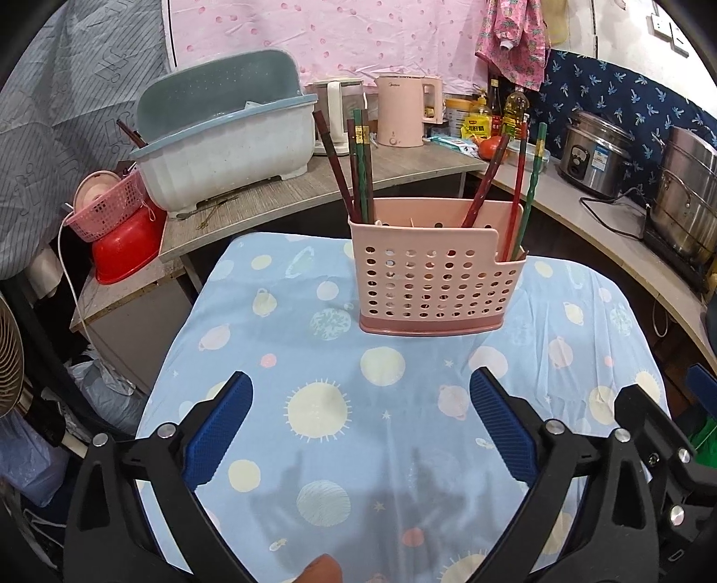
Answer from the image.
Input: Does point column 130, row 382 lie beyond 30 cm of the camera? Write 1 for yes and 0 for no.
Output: 1
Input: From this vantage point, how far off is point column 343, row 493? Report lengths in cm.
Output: roughly 19.9 cm
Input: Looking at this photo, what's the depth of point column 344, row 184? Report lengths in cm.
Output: roughly 22.4 cm
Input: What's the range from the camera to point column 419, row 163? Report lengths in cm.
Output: roughly 62.9 cm
